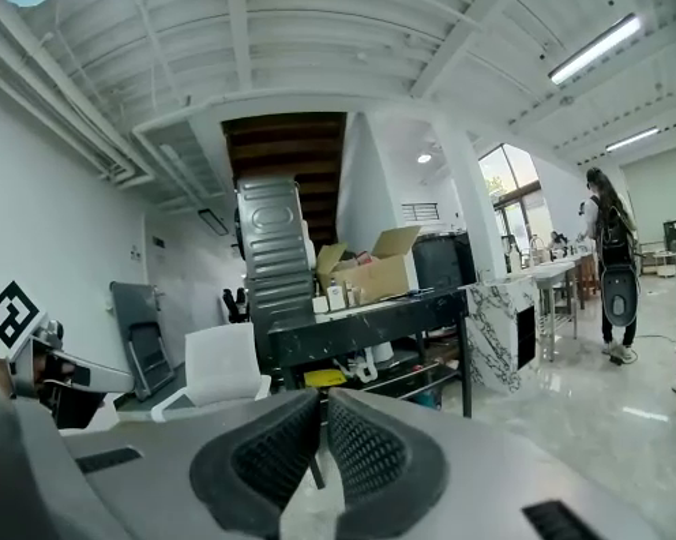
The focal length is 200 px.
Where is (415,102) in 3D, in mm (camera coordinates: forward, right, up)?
(1821, 831, 1771)

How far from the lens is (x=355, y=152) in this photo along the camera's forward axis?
7.654 feet

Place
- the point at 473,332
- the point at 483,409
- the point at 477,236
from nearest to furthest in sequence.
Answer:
the point at 483,409 → the point at 473,332 → the point at 477,236

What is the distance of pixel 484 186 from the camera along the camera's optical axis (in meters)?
1.895

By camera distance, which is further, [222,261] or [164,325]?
[222,261]

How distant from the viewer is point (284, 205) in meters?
1.612

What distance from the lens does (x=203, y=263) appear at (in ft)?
12.695

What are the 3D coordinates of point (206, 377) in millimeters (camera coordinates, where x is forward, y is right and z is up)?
(973, -766, -621)

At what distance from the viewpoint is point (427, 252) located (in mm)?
1965

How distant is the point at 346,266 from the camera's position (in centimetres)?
156.1

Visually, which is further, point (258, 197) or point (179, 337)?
point (179, 337)

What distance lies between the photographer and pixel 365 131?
2.000 metres

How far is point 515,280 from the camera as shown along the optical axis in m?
1.362

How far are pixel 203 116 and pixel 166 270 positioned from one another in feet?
7.246

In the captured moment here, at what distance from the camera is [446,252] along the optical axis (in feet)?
6.712

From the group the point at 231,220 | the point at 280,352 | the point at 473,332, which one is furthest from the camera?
the point at 231,220

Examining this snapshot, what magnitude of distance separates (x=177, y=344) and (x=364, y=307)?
2.799 metres

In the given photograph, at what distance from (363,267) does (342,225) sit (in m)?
1.960

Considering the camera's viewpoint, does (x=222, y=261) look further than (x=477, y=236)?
Yes

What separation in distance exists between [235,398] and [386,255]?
5.028ft

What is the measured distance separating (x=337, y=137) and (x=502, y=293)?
2.327m

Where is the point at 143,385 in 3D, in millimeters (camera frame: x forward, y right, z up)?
(1223, -1732, -1010)

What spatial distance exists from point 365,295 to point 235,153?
81.29 inches
